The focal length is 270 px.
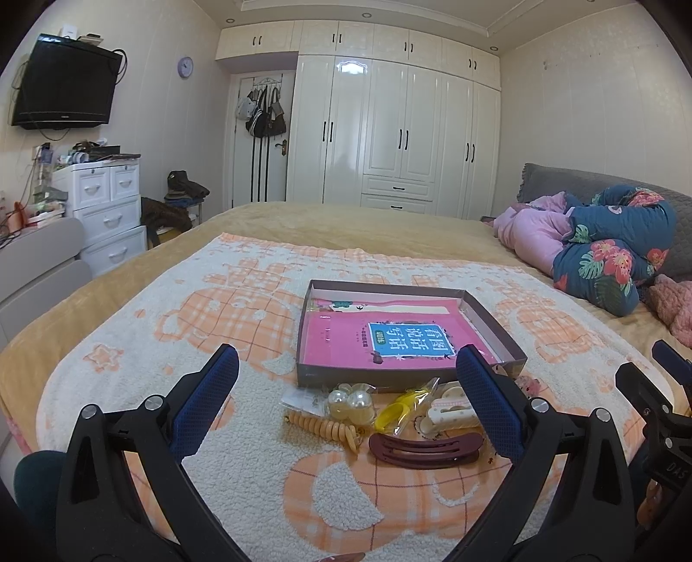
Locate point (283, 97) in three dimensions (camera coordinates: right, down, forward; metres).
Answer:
(-0.777, -2.214, 2.713)

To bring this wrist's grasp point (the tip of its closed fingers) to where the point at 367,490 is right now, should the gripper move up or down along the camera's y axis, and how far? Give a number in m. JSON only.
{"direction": "down", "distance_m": 0.141}

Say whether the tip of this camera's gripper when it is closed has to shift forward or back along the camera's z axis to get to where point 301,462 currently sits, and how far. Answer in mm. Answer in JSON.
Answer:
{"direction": "forward", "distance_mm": 56}

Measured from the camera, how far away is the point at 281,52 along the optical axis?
2.108 m

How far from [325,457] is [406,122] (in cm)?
298.2

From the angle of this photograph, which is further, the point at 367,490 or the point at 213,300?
the point at 213,300

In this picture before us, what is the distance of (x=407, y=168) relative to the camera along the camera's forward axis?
2662 millimetres

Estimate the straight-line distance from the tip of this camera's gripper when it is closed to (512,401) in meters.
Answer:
0.084

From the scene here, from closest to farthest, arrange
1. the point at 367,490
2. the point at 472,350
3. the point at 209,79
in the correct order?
1. the point at 472,350
2. the point at 367,490
3. the point at 209,79

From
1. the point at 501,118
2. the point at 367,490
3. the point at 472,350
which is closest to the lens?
the point at 472,350

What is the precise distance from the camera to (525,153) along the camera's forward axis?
2.055 meters

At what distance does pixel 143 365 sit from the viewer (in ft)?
0.821

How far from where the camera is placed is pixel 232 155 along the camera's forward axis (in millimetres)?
3019

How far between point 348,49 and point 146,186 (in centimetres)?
244.7

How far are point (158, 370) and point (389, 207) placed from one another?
279.1cm

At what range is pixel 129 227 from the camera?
3.818 ft

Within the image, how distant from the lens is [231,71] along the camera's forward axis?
96.67 inches

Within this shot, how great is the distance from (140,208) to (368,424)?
1746mm

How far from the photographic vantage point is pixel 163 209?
1.407 metres

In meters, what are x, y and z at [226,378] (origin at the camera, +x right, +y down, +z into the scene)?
(-0.046, 0.040, 0.090)

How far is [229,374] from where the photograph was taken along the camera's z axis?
9.3 centimetres

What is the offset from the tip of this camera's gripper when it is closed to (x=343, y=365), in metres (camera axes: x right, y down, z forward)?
(-0.002, 0.079, 0.193)

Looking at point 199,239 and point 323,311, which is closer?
point 323,311

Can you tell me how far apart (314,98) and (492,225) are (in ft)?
7.111

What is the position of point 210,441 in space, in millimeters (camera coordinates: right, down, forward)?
(-125, 153, 188)

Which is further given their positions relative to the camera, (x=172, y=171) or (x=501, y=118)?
(x=501, y=118)

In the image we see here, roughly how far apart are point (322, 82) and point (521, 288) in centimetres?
278.0
